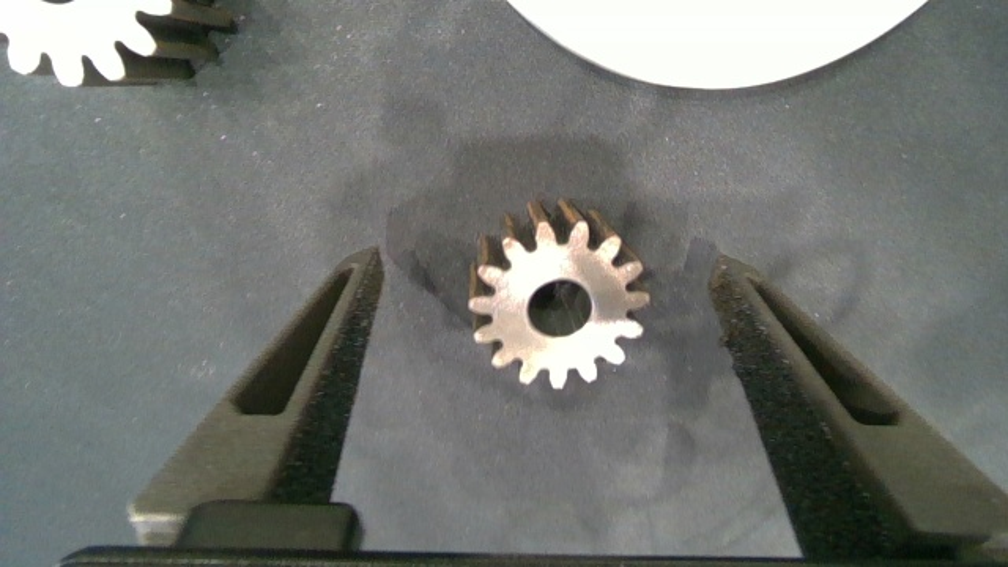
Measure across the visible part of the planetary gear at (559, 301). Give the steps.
True size ≈ 4.5 cm
Endpoints: (559, 207), (559, 388)
Size in pixels = 388 − 207 = 181 px
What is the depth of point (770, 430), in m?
0.094
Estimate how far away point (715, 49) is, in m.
0.115
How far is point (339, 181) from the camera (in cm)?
12.9
